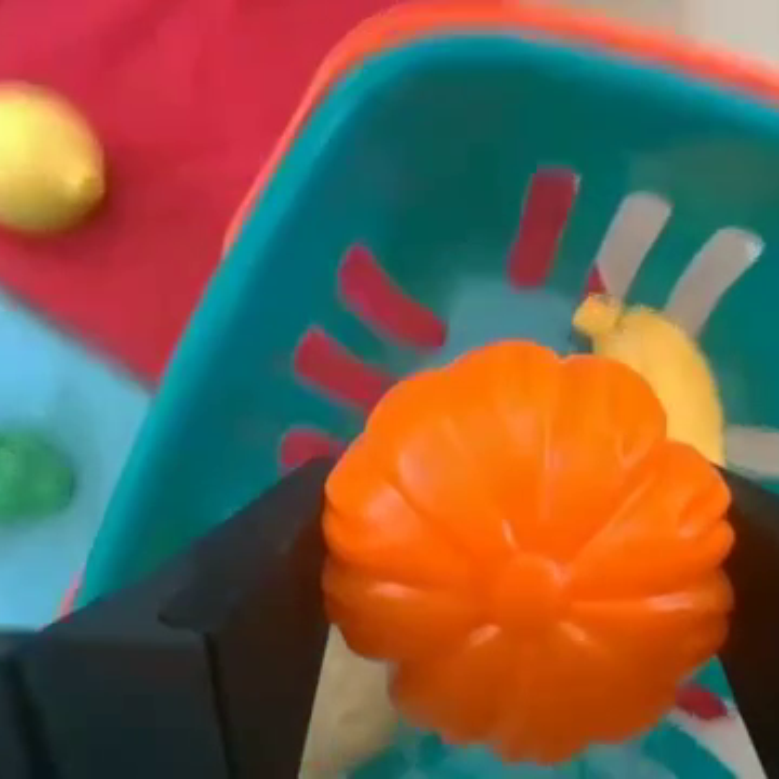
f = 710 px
3 inches wide hole, the orange pumpkin pass or not
A. Yes
B. No
A. Yes
